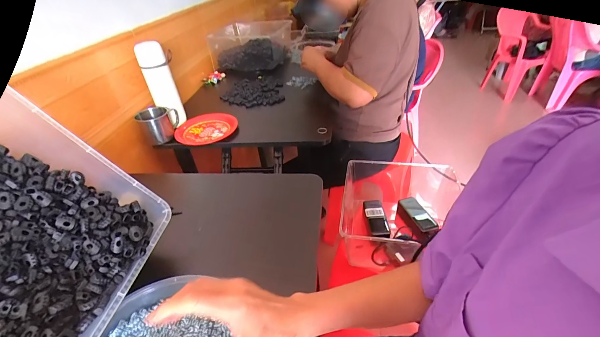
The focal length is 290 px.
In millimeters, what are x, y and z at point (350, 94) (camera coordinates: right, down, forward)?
(140, -203, 789)

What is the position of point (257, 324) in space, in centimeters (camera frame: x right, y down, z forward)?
(-3.9, 14.3, 26.4)

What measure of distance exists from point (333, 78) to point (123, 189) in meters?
0.568

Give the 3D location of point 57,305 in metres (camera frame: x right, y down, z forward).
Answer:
(-0.280, 0.158, 0.332)

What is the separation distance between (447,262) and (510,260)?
0.309 ft

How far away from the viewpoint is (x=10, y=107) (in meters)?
0.370

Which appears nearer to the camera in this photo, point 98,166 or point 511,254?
point 511,254

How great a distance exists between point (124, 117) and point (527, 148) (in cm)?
87.3

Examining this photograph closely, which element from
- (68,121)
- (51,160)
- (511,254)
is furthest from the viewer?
(68,121)

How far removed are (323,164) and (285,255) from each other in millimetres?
385

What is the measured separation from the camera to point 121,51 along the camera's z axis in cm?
71.0

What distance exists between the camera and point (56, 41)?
4.631ft

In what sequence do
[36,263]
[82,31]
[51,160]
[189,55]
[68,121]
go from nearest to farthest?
[36,263], [51,160], [68,121], [189,55], [82,31]

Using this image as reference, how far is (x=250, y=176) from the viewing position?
2.090ft

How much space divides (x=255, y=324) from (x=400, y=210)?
26.63 inches

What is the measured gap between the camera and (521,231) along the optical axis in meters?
0.210

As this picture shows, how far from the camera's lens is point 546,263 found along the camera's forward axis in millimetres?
178

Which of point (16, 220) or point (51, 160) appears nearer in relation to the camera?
point (16, 220)

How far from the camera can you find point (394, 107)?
0.940 m

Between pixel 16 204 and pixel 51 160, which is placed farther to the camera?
pixel 51 160

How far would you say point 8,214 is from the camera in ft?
1.179

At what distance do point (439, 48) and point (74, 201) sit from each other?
1.831m

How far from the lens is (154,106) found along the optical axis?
0.787m
